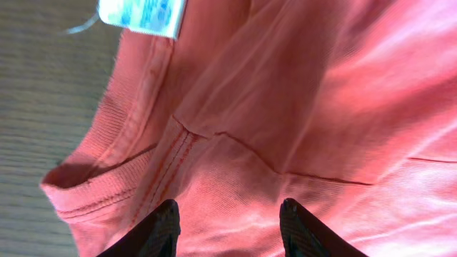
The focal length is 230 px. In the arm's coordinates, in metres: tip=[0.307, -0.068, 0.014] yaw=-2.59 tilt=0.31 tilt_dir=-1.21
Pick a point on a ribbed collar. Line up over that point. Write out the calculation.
Ribbed collar: pixel (100, 178)
Where the gripper would land: (226, 193)
Error right in the image: about -0.060 m
Error up in the image: about 0.008 m
Image right, in the arm's axes = (cos(yaw), sin(yaw)) = (cos(-2.59), sin(-2.59)) = (-0.852, -0.524)
Image up, in the arm's axes = (-sin(yaw), cos(yaw)) = (0.524, -0.852)
Move = error right * image right + error up * image up = -0.060 * (-0.852, -0.524) + 0.008 * (0.524, -0.852) = (0.055, 0.025) m
New position = tip + move = (0.307, -0.068) + (0.055, 0.025) = (0.362, -0.043) m
Distance to move = sqrt(0.055^2 + 0.025^2) = 0.060 m
Lined up before the move (within 0.02 m)? 0.060 >= 0.02, so no
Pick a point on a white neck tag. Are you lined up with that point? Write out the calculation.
White neck tag: pixel (143, 14)
Where the gripper would land: (226, 193)
Error right in the image: about -0.036 m
Error up in the image: about 0.081 m
Image right, in the arm's axes = (cos(yaw), sin(yaw)) = (cos(-2.59), sin(-2.59)) = (-0.852, -0.524)
Image up, in the arm's axes = (-sin(yaw), cos(yaw)) = (0.524, -0.852)
Move = error right * image right + error up * image up = -0.036 * (-0.852, -0.524) + 0.081 * (0.524, -0.852) = (0.073, -0.050) m
New position = tip + move = (0.307, -0.068) + (0.073, -0.050) = (0.380, -0.118) m
Distance to move = sqrt(0.073^2 + (-0.050)^2) = 0.088 m
Lined up (within 0.02 m)? 0.088 >= 0.02, so no
